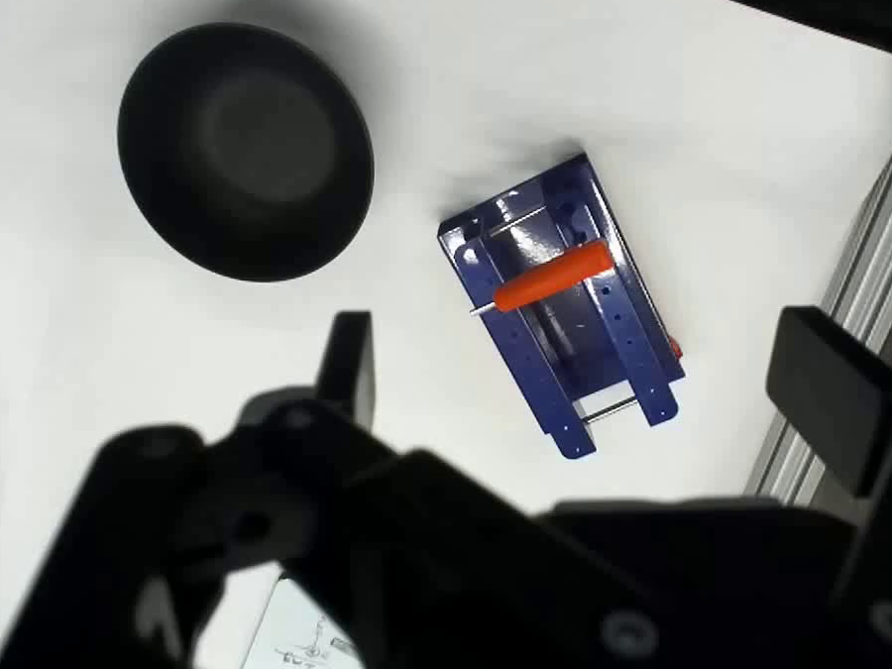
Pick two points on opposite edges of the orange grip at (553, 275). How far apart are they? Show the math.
True size ≈ 9.2 cm
Endpoints: (492, 304), (609, 250)
Apparent size = √((609 - 492)² + (304 - 250)²) = 129 px
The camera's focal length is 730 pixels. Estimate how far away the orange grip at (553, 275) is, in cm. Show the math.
Distance = focal length × true size / apparent size = 730 × 9.2 / 129 = 52.1 cm
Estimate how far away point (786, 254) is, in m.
0.570
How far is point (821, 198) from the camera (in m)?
0.554
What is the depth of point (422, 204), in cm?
58.0
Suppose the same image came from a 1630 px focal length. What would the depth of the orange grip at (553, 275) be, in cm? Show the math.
Distance = focal length × true size / apparent size = 1630 × 9.2 / 129 = 116.2 cm
